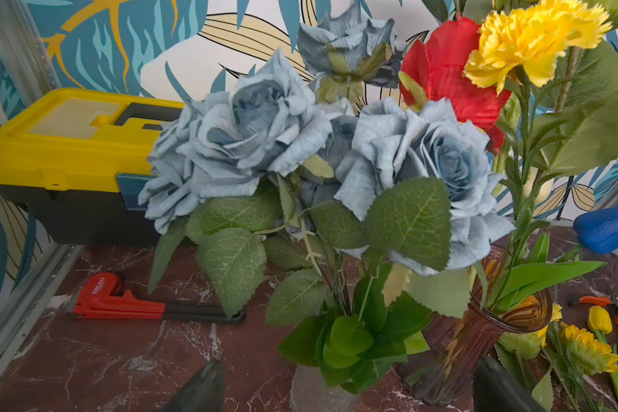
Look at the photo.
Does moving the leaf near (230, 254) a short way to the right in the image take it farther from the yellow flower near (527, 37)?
No
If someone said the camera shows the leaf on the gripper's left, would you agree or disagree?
Agree
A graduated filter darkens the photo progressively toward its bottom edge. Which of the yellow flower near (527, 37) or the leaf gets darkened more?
The leaf
